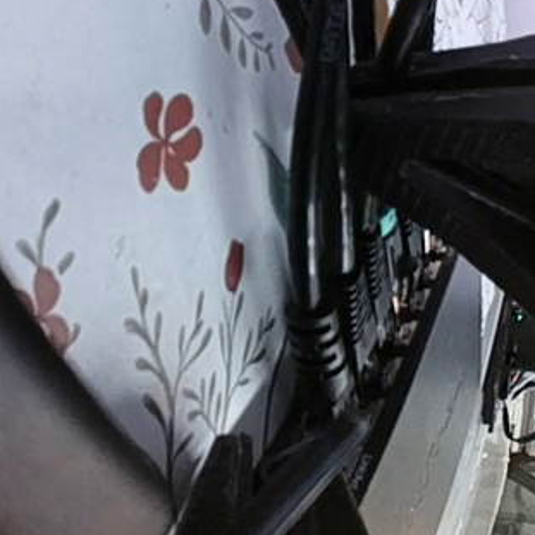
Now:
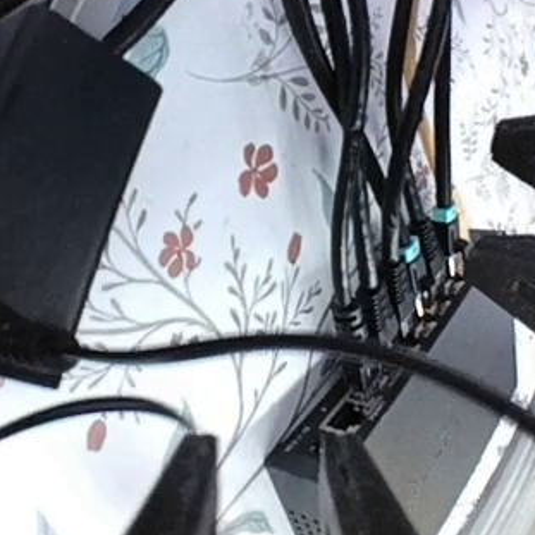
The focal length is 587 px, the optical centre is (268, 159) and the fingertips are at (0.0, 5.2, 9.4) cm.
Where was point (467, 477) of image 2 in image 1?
[439, 515]
